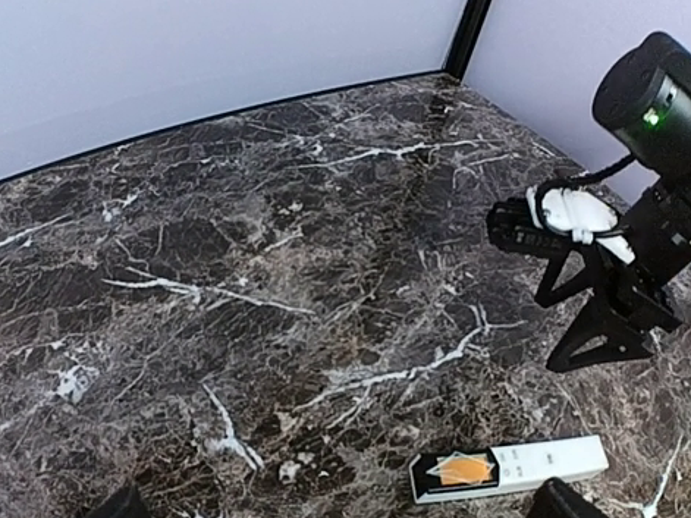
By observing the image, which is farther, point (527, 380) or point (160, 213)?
point (160, 213)

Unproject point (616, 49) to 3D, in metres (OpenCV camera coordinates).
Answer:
(0.413, -0.314, 0.641)

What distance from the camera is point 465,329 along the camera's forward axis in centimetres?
42.0

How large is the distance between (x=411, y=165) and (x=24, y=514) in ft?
1.67

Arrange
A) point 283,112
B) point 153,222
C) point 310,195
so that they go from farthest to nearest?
point 283,112 → point 310,195 → point 153,222

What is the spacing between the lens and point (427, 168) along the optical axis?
0.58m

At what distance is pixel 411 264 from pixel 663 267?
229 mm

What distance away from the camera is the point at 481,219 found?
1.753 ft

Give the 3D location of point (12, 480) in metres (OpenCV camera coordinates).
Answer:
(-0.206, 0.140, 0.246)

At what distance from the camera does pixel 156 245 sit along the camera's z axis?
407mm

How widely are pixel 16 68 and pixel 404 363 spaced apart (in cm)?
44.0

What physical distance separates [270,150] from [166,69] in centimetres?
15.0

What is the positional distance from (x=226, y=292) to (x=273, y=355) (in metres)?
0.07

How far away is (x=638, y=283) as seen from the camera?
0.937ft

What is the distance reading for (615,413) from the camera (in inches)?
15.25

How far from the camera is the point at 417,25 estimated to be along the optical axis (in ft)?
2.43

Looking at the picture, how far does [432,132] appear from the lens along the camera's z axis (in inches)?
25.29

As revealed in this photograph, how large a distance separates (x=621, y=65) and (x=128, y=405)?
382 millimetres

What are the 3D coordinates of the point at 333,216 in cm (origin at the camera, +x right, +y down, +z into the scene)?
(-1.1, -4.1, 48.3)

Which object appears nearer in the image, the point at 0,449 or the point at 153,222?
the point at 0,449

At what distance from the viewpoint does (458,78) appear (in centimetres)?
86.8

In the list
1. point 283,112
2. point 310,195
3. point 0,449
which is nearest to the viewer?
point 0,449
